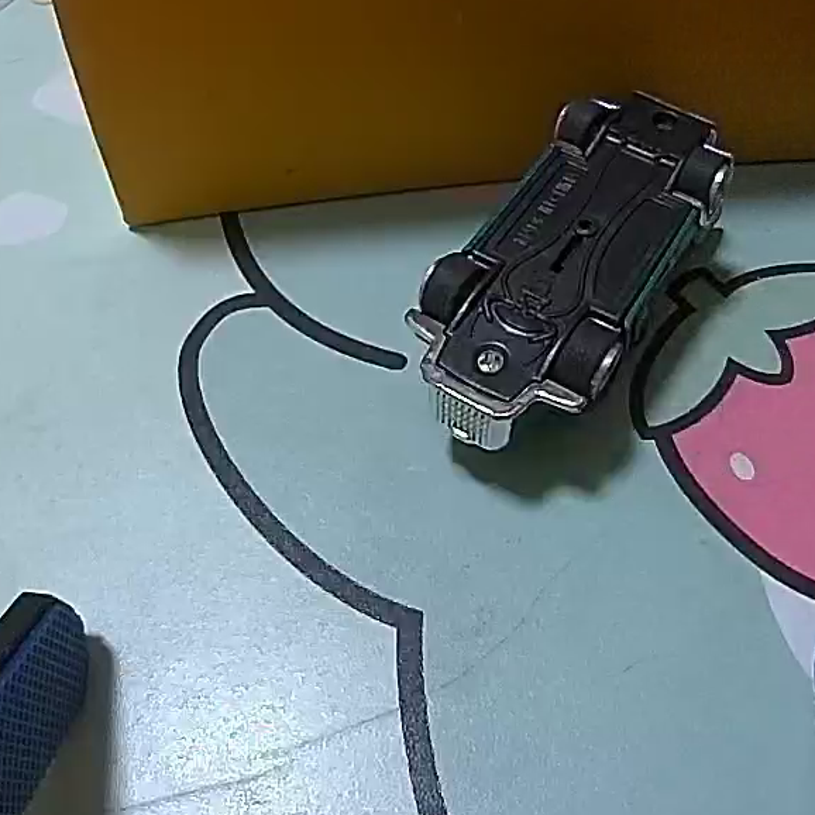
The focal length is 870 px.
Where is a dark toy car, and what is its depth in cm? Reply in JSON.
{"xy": [535, 313], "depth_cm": 11.8}
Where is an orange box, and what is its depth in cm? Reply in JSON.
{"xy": [284, 21], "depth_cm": 12.9}
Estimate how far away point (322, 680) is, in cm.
10.8
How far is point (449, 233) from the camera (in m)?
0.157
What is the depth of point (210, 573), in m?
0.117
